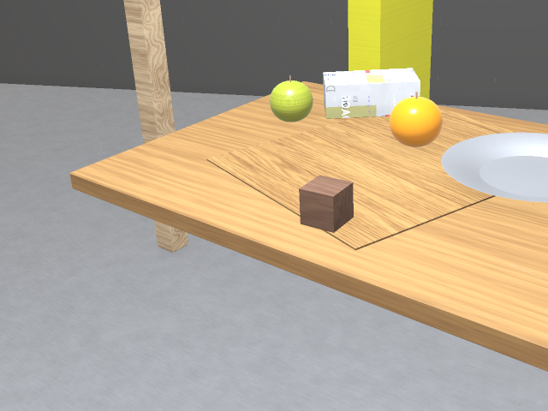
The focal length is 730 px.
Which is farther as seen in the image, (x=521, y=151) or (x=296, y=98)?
(x=296, y=98)

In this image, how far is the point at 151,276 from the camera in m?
2.34

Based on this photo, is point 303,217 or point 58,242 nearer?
point 303,217

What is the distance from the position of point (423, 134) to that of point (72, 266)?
1663mm

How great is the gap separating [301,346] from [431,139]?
1.03 m

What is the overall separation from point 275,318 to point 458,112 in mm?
1035

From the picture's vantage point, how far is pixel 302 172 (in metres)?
1.02

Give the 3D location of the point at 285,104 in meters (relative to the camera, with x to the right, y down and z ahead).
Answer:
(0.019, -0.163, 1.186)

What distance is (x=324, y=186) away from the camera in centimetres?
86.1

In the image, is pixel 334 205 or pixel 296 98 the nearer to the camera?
pixel 334 205

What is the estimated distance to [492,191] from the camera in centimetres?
90.2

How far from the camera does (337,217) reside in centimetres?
85.4

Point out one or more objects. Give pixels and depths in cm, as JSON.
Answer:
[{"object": "block", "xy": [326, 203], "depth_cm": 84.3}, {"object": "box", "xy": [367, 92], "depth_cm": 120.1}, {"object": "plate", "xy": [538, 167], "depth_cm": 98.4}]

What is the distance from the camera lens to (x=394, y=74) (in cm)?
123.7

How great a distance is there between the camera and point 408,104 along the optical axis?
105.4 centimetres

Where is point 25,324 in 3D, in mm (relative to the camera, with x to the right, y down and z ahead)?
(-723, 347, 2127)

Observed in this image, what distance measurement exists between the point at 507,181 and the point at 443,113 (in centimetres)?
29.5

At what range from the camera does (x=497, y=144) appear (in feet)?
3.42
